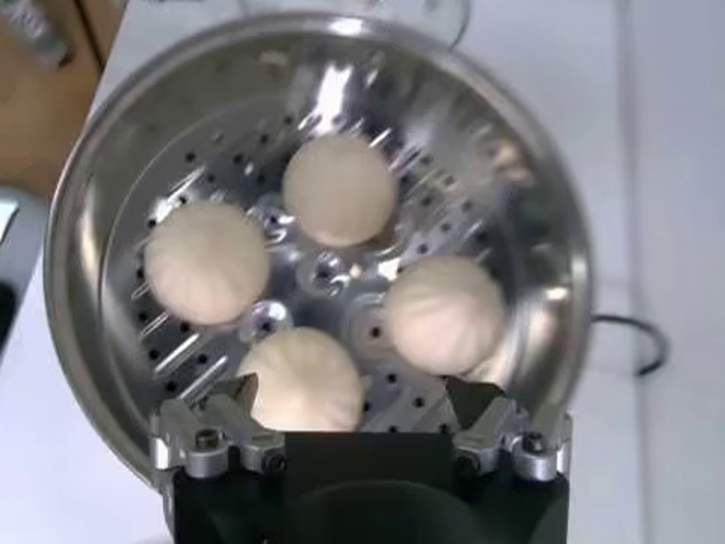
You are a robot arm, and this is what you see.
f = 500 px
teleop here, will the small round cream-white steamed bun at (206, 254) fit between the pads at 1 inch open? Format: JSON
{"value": false}
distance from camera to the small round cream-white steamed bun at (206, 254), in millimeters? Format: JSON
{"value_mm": 286}
